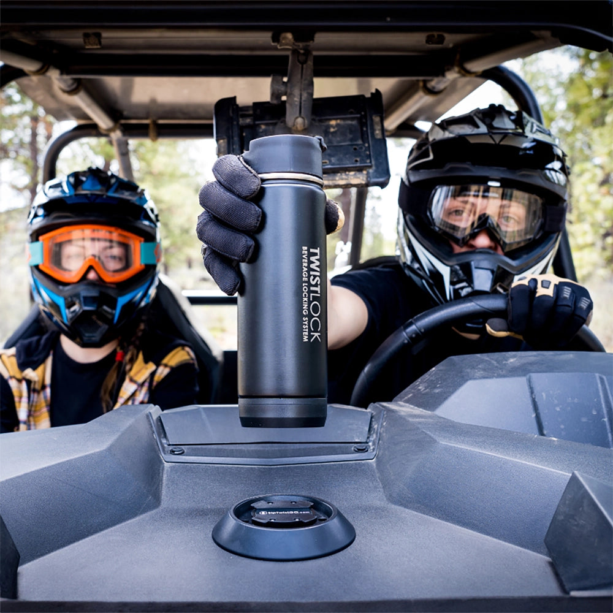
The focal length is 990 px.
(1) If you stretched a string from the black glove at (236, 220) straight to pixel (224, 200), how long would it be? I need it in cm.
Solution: 2.4 cm
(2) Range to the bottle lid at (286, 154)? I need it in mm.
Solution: 882 mm
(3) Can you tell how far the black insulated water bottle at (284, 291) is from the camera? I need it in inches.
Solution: 34.7 in
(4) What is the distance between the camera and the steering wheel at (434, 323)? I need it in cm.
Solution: 129.2 cm
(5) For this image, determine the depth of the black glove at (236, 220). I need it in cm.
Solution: 89.2 cm
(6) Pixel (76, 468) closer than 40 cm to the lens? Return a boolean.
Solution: False
